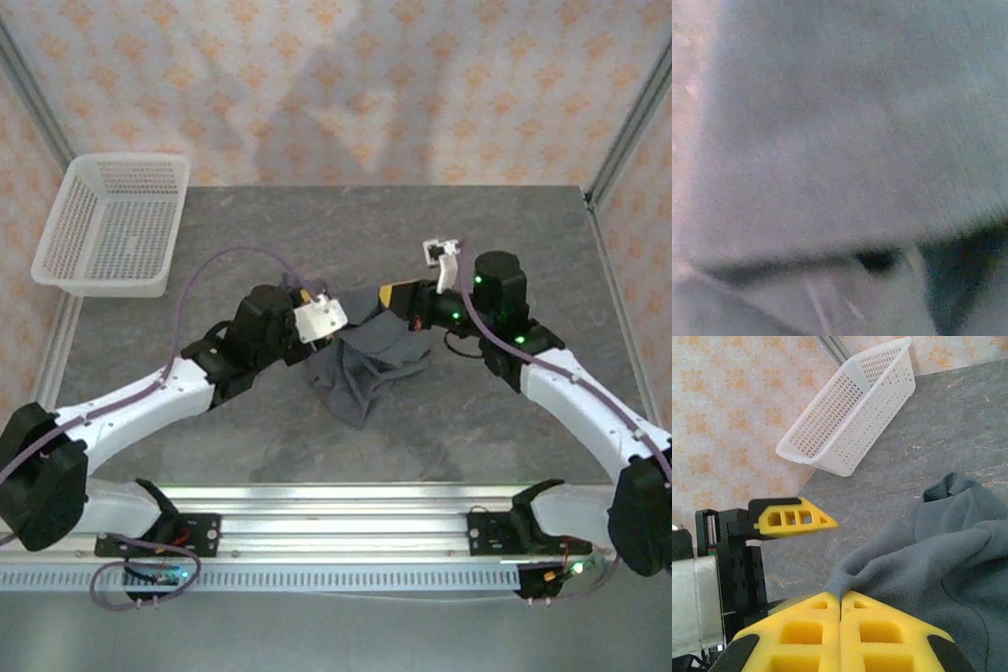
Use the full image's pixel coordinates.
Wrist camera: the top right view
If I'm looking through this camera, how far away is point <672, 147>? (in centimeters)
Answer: 40.5 centimeters
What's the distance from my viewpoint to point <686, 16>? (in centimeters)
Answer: 48.1 centimeters
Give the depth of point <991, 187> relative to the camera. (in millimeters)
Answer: 82 millimeters
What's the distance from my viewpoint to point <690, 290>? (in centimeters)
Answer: 22.7 centimeters
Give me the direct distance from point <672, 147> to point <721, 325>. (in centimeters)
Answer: 21.7 centimeters
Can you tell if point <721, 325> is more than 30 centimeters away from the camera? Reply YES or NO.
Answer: NO
